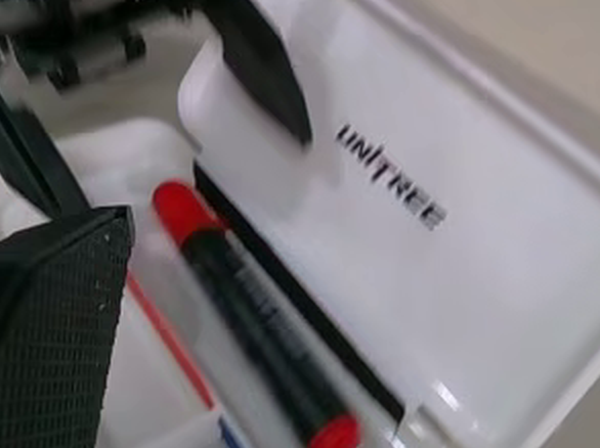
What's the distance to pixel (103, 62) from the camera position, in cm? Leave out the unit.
28.0
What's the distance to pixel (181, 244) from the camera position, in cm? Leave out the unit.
29.2
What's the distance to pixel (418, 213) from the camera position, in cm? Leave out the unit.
25.6
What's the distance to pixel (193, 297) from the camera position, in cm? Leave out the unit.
28.7
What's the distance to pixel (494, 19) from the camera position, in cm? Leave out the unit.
47.0
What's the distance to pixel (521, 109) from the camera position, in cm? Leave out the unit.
23.7
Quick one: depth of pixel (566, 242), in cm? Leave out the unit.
22.3
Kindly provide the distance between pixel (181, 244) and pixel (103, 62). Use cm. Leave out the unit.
6.9
